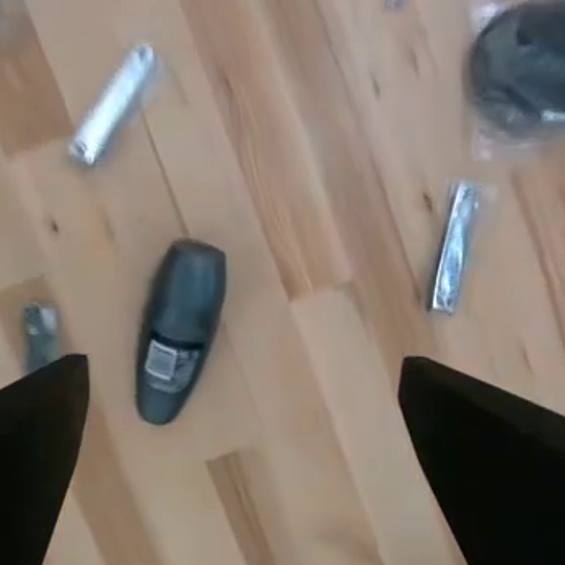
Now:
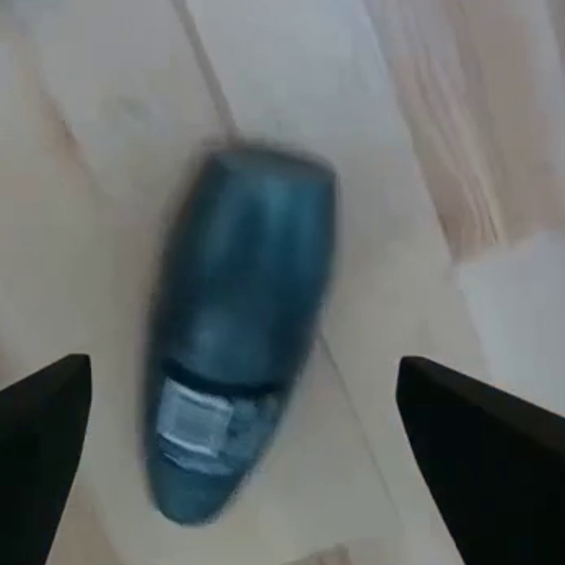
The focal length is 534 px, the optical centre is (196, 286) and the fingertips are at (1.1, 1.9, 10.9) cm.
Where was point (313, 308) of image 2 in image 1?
[218, 311]
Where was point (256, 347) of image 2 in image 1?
[187, 323]
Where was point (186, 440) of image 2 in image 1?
[156, 371]
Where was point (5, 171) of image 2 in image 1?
[80, 246]
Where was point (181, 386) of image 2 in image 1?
[155, 342]
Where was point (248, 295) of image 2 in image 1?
[185, 302]
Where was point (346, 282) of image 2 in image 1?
[235, 303]
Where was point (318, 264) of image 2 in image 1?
[219, 293]
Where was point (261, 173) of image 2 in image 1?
[193, 252]
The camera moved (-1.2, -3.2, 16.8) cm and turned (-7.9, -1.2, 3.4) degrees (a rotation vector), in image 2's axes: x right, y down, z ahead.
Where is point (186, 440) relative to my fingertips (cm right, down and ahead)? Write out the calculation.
In image 1: (156, 371)
Lens distortion: small
Corrected for the turn = (156, 371) rotated by (7.9, 1.2, -3.4) degrees = (171, 298)
Parallax in y = 298 - 440 = -142 px
Pixels from centre = 298 - 286 = 12 px
Depth = (focal length * move down - pixels from centre * move ahead) / parallax = (534 * (-3.2) - 12 * 16.8) / (-142) = (-1708.8 - 201.6) / (-142) = -1910.4 / (-142) = 13.5 cm
Right of the camera = (x - centre x) * depth / focal length = (186 - 196) * 13.5 / 534 = -0.3 cm
Down from the camera = (y - centre y) * depth / focal length = (440 - 286) * 13.5 / 534 = 3.9 cm
Offset = (right, down, depth) - fingertips = (-0.3, 3.9, 13.5) - (1.1, 1.9, 10.9) = (-1.4, 2.0, 2.6) cm
Between the fingers? no
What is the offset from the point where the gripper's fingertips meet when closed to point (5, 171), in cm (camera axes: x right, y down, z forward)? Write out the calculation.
In image 1: (80, 246)
Lens distortion: small
Corrected for the turn = (80, 246) rotated by (7.9, 1.2, -3.4) degrees = (85, 178)
Parallax in x = 85 - 5 = 80 px
Pixels from centre = 85 - 196 = -111 px
Depth = (focal length * move right - pixels from centre * move ahead) / parallax = (534 * (-1.2) - (-111) * 16.8) / 80 = (-640.8 - (-1864.8)) / 80 = 1224 / 80 = 15.3 cm
Right of the camera = (x - centre x) * depth / focal length = (5 - 196) * 15.3 / 534 = -5.5 cm
Down from the camera = (y - centre y) * depth / focal length = (171 - 286) * 15.3 / 534 = -3.3 cm
Offset = (right, down, depth) - fingertips = (-5.5, -3.3, 15.3) - (1.1, 1.9, 10.9) = (-6.6, -5.2, 4.4) cm
Between the fingers? no
